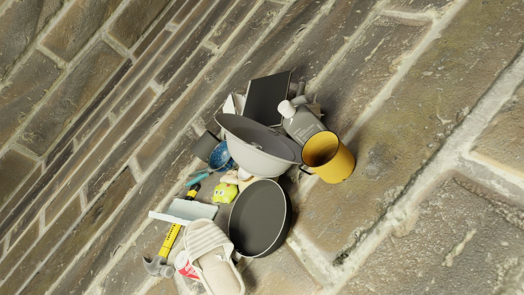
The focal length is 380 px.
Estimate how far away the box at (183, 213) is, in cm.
116.2
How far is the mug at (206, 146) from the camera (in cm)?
130.4
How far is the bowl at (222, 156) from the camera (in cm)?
121.1
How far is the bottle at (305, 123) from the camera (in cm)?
97.0
